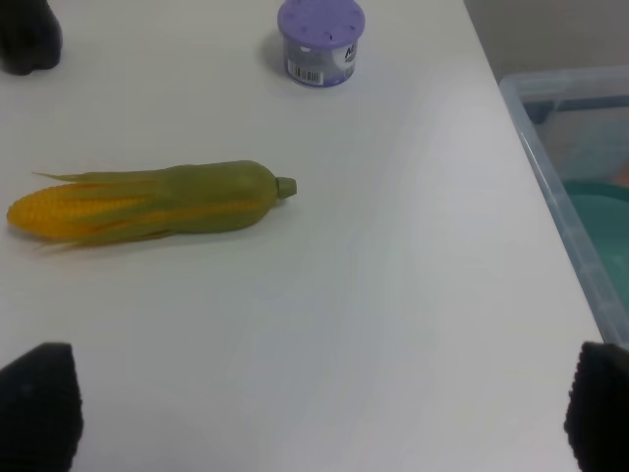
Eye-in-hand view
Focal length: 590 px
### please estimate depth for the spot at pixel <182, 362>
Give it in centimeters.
Around 38.5 cm.

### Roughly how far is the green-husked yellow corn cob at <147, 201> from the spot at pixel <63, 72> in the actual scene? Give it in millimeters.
That's roughly 218 mm.

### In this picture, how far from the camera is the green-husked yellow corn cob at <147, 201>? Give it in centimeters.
Depth: 41.4 cm.

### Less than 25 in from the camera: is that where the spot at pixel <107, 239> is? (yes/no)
yes

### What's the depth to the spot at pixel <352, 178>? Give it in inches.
Roughly 19.0 in.

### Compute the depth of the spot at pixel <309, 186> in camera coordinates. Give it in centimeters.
The camera is 47.7 cm from the spot at pixel <309, 186>.

